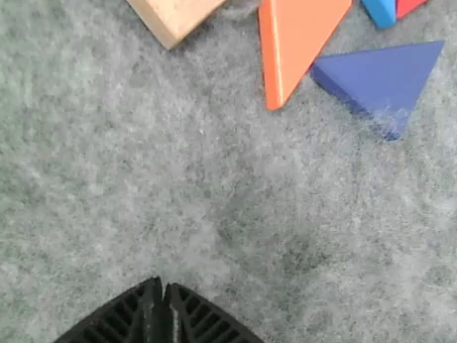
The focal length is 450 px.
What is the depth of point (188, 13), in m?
0.125
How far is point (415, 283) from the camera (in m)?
0.184
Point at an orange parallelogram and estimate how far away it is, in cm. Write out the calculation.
Position in the image: (299, 30)
Edges: (258, 13), (319, 53)
Size in pixels = sqrt((319 - 258)^2 + (53 - 13)^2) = 73 px
Real size: about 2.4 cm
Distance from the camera = focal length * real size / size in pixels = 450 * 2.4 / 73 = 14.8 cm
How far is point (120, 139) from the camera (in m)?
0.129
